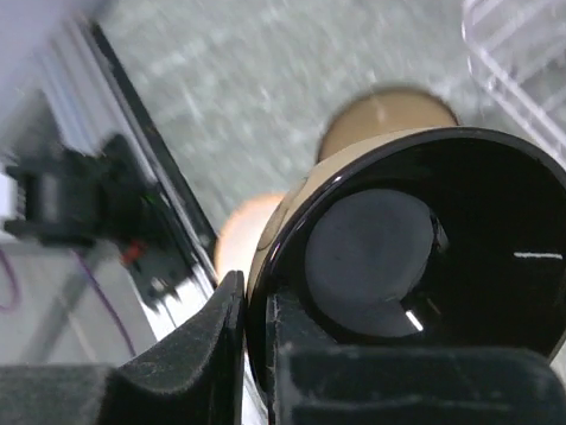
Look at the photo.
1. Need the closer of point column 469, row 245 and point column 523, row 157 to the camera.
Point column 523, row 157, I think.
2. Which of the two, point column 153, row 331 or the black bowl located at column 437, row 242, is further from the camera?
Point column 153, row 331 is the more distant one.
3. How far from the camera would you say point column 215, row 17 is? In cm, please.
The camera is 50.1cm from point column 215, row 17.
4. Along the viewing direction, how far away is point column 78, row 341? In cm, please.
59.1cm or so.
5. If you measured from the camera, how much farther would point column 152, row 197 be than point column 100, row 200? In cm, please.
Point column 152, row 197 is 7.6cm farther back.
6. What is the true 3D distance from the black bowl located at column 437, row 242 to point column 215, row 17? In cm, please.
It comes to 41.3cm.
